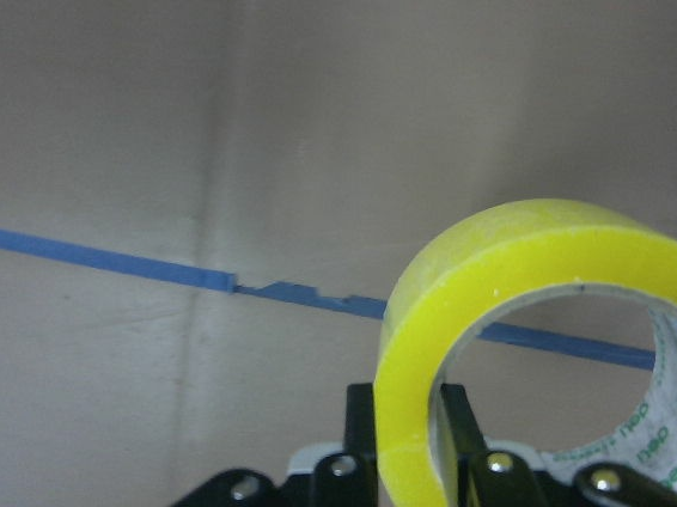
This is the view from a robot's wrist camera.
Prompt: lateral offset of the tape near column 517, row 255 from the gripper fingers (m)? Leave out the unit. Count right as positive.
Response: 0.025

